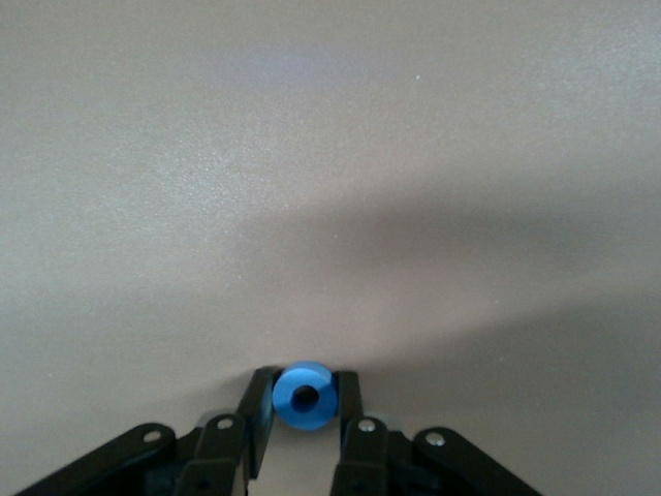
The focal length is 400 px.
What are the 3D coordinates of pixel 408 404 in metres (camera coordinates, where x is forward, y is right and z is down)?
(0.157, 0.030, 0.061)

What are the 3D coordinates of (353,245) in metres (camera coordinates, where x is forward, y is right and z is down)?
(0.151, 0.008, -0.002)

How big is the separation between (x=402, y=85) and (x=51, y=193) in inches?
5.61

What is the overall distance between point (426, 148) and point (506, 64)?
4.0 cm

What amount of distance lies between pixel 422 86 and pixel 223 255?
9.7 centimetres

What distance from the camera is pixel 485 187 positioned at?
0.478ft

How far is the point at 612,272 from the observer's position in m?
0.146

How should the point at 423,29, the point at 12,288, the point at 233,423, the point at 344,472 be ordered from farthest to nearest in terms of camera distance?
1. the point at 12,288
2. the point at 423,29
3. the point at 233,423
4. the point at 344,472

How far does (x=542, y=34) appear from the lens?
0.138 m

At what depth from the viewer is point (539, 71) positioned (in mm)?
140

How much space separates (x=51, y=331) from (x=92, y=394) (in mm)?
31

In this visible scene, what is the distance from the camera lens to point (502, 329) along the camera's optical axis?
151 millimetres

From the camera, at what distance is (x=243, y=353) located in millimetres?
159

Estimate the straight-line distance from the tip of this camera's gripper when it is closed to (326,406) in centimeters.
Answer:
2.2

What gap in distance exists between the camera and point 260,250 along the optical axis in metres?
0.154

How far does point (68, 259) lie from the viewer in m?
0.160

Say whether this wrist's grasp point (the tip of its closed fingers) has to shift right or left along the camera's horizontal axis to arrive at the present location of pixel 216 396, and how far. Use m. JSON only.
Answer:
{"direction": "left", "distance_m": 0.037}

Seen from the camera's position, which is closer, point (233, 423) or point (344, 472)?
point (344, 472)

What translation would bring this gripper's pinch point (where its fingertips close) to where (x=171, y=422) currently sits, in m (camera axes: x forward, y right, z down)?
(0.001, -0.056, 0.012)

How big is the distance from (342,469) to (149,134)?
0.438 ft

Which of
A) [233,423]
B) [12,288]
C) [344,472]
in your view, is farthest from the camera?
[12,288]

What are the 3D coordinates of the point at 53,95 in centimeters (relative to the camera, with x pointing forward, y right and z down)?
(15.3, -10.8, -5.9)

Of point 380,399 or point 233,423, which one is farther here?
point 380,399

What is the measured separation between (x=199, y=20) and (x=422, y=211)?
108 mm

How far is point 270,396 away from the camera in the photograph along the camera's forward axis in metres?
0.149

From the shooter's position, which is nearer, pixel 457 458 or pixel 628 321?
pixel 457 458

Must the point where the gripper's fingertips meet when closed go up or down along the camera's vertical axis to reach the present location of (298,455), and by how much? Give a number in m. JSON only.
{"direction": "down", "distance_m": 0.024}
